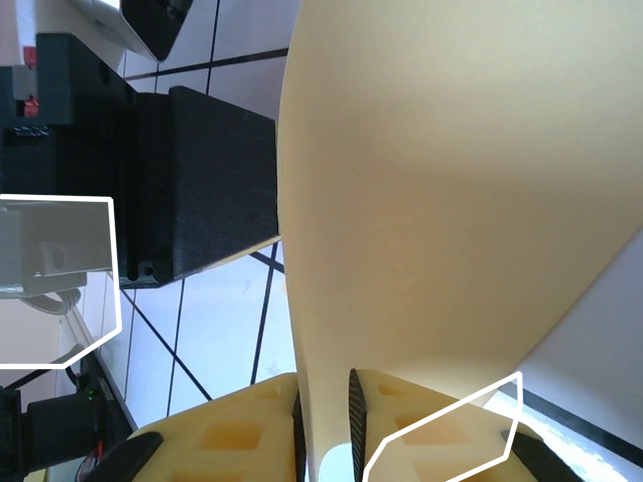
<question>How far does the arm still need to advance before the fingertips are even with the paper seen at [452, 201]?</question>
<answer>Approx. 45 mm</answer>
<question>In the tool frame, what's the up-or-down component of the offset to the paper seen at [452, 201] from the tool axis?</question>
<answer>31 mm up</answer>
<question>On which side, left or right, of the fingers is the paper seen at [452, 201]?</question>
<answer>Right</answer>
